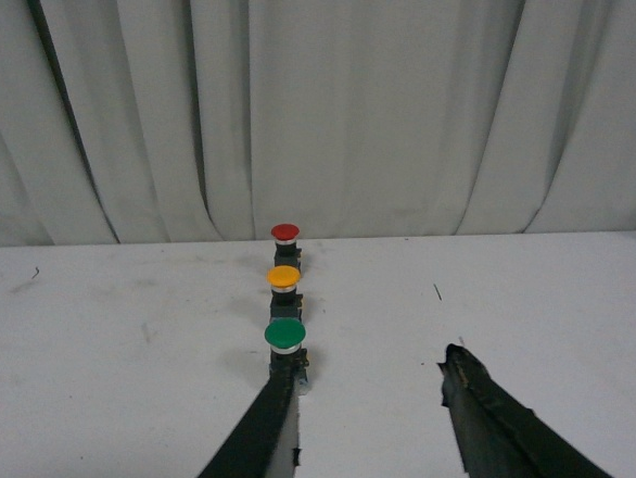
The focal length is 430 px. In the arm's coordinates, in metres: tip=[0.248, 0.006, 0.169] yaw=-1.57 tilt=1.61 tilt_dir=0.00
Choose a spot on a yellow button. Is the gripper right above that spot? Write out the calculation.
Yellow button: pixel (281, 276)
Where the gripper would land: below the image
Error right in the image ≈ -0.051 m
Error up in the image ≈ 0.346 m
Image right, in the arm's axes = (cos(yaw), sin(yaw)) = (cos(-1.57), sin(-1.57)) = (0.001, -1.000)
Image up, in the arm's axes = (-sin(yaw), cos(yaw)) = (1.000, 0.001)
Move = error right × image right + error up × image up = -0.051 × (0.001, -1.000) + 0.346 × (1.000, 0.001) = (0.346, 0.051) m
New position = tip + move = (0.248, 0.006) + (0.346, 0.051) = (0.594, 0.057) m
Distance to move = √(0.346² + 0.051²) = 0.350 m
Lined up (within 0.02 m)? 0.350 ≥ 0.02, so no
